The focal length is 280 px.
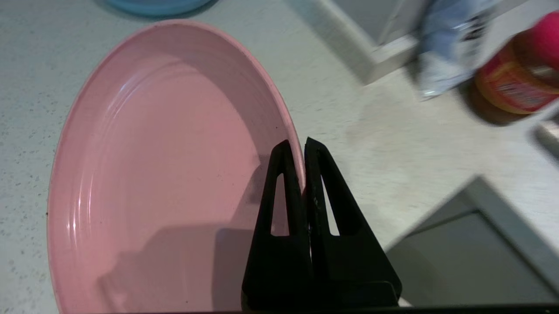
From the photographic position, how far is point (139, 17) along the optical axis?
349mm

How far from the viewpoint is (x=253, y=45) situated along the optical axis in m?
0.360

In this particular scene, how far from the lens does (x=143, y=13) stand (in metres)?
0.350

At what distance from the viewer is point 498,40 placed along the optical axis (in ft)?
1.250

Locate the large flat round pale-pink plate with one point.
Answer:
[166,174]
